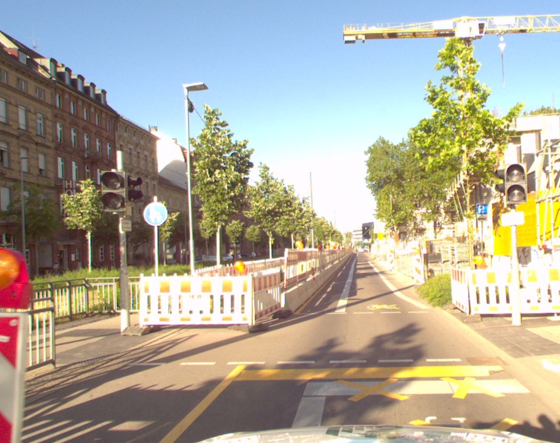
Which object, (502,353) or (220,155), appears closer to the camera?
(502,353)

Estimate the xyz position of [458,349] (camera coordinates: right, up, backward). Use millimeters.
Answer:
(2746, -1913, -6721)

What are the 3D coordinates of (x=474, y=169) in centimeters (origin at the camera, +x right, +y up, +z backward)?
(603, 159, -1374)

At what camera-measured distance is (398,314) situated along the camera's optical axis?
35.4ft

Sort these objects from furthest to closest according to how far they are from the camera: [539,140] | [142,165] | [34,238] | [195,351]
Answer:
[142,165]
[34,238]
[539,140]
[195,351]

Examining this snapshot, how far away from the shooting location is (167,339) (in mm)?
9041

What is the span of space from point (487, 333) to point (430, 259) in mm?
13858

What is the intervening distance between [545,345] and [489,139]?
9162 millimetres

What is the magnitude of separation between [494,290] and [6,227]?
42.9 m

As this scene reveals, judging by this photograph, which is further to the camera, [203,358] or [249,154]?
[249,154]

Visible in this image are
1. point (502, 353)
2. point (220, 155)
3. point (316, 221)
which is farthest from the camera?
point (316, 221)

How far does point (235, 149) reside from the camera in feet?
56.4

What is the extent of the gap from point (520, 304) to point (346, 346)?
13.2 feet

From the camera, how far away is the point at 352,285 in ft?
66.5

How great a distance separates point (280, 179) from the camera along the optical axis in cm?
2685

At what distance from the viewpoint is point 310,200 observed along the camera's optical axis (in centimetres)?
4687

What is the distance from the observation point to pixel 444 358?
245 inches

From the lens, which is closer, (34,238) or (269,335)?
(269,335)

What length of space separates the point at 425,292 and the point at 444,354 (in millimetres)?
7762

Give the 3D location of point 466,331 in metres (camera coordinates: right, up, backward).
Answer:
(3.52, -2.02, -8.26)

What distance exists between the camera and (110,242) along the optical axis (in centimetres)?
5090

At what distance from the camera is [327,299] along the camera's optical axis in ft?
47.9

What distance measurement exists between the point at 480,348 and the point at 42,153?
50212 millimetres
